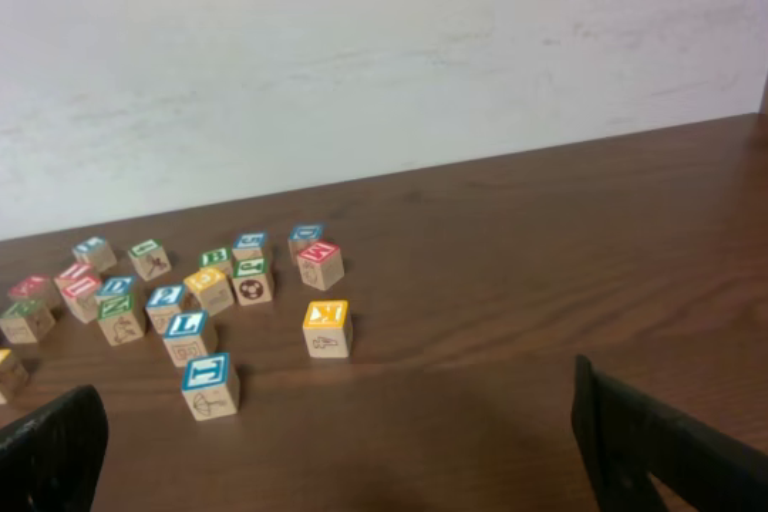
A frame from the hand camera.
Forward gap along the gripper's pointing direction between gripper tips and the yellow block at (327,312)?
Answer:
Roughly 8.7 inches.
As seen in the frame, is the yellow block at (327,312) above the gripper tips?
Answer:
Yes.
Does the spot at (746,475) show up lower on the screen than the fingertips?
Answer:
Yes.
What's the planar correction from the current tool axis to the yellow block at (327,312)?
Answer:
0.1 inches left, 4.3 inches down.
